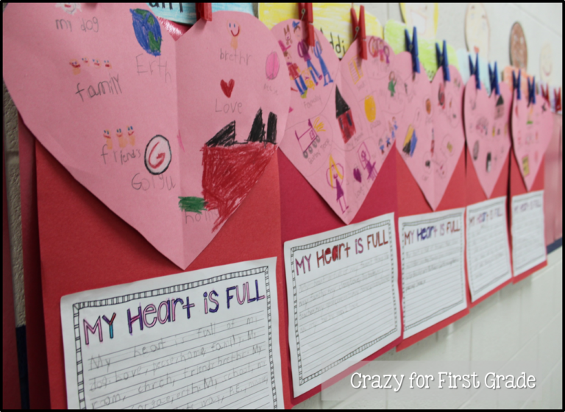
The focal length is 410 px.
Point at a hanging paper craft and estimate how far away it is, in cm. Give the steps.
Position in the image: (338, 115)
Edges: (319, 32), (353, 217)
Size in the image = sqrt((353 - 319)**2 + (217 - 32)**2) = 188 px
Physical size ~ 24.6 cm
Distance from the camera = focal length * physical size / size in the image = 410 * 24.6 / 188 = 53.6 cm
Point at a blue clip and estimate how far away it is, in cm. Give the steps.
Position in the image: (413, 49)
Edges: (407, 29), (417, 72)
Size in the image = sqrt((417 - 407)**2 + (72 - 29)**2) = 44 px
Physical size ~ 6.9 cm
Distance from the camera = focal length * physical size / size in the image = 410 * 6.9 / 44 = 64.3 cm
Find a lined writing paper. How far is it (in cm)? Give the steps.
Position in the image: (176, 341)
Edges: (65, 354), (277, 330)
Size in the image = sqrt((277 - 65)**2 + (354 - 330)**2) = 213 px
Physical size ~ 21.1 cm
Distance from the camera = focal length * physical size / size in the image = 410 * 21.1 / 213 = 40.6 cm
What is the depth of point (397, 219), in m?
0.623
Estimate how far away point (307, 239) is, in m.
0.504
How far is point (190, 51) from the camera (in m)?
0.396
